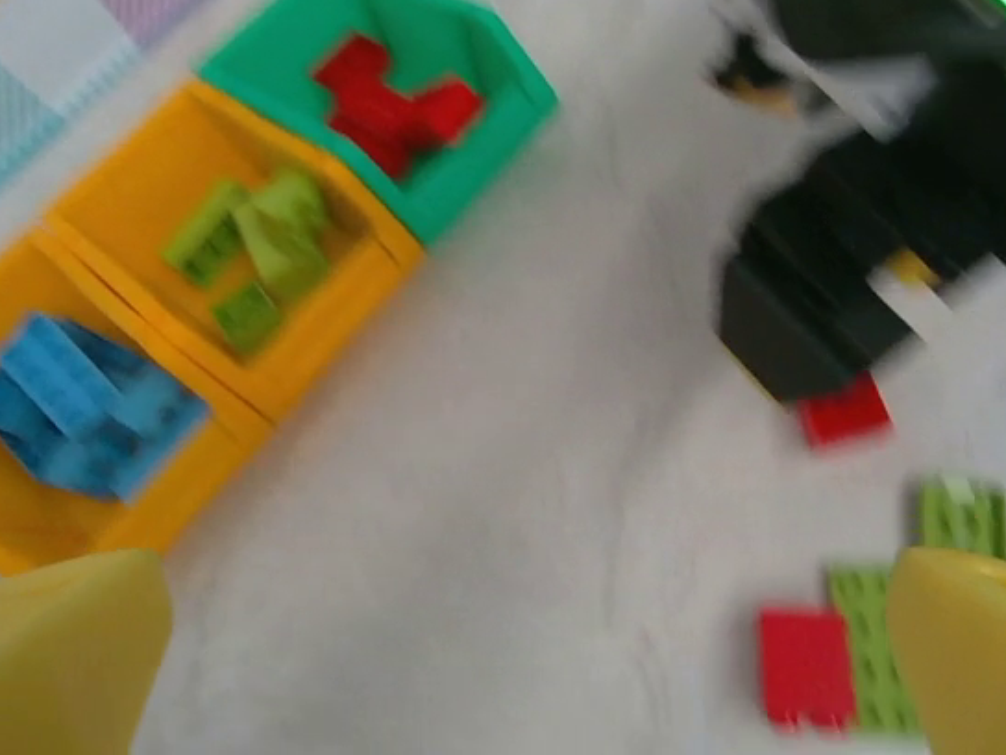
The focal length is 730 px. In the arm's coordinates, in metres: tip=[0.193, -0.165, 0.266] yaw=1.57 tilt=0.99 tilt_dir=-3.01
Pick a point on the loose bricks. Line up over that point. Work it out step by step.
Loose bricks: pixel (805, 667)
Spot straight below the gripper: (642, 684)
Offset right in the picture ~ 0.063 m
Offset up in the picture ~ 0.003 m
Picture right, in the arm's axes = (cos(yaw), sin(yaw)) = (cos(1.57), sin(1.57)) = (0.001, 1.000)
Picture up, in the arm's axes = (-sin(yaw), cos(yaw)) = (-1.000, 0.001)
Move = offset right * picture right + offset up * picture up = 0.063 * (0.001, 1.000) + 0.003 * (-1.000, 0.001) = (-0.003, 0.063) m
Target = tip + move = (0.193, -0.165) + (-0.003, 0.063) = (0.190, -0.102) m
Distance to move = sqrt((-0.003)**2 + 0.063**2) = 0.063 m
Lined up already (within 0.02 m)? 0.063 >= 0.02, so no
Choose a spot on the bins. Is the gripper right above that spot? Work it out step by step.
Bins: pixel (494, 145)
Spot straight below the gripper: (642, 684)
Offset right in the picture ~ -0.056 m
Offset up in the picture ~ 0.271 m
Picture right, in the arm's axes = (cos(yaw), sin(yaw)) = (cos(1.57), sin(1.57)) = (0.001, 1.000)
Picture up, in the arm's axes = (-sin(yaw), cos(yaw)) = (-1.000, 0.001)
Move = offset right * picture right + offset up * picture up = -0.056 * (0.001, 1.000) + 0.271 * (-1.000, 0.001) = (-0.271, -0.056) m
Target = tip + move = (0.193, -0.165) + (-0.271, -0.056) = (-0.078, -0.221) m
Distance to move = sqrt((-0.271)**2 + (-0.056)**2) = 0.277 m
Lined up (within 0.02 m)? 0.277 >= 0.02, so no
